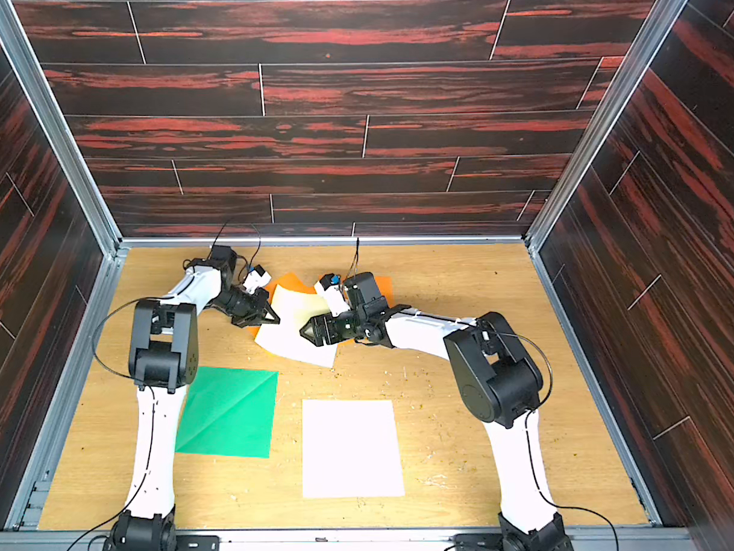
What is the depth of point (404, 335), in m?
0.736
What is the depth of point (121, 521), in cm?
65.9
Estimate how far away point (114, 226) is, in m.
1.236
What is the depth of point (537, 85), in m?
0.912
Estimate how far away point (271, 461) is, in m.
0.865
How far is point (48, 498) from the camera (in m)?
0.826
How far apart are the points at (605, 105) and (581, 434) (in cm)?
68.6
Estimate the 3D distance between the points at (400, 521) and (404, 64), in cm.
86.5
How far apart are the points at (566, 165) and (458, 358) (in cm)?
75.7
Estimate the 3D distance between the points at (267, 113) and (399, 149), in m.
0.312
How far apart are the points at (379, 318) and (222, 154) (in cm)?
54.8
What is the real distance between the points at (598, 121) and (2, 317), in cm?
127.2
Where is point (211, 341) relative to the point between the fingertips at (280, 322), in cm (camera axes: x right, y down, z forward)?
-16.1, 4.2, -2.1
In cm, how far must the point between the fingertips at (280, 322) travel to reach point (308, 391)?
18.8
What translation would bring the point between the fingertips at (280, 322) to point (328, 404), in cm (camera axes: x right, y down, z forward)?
10.8, 16.3, -12.2
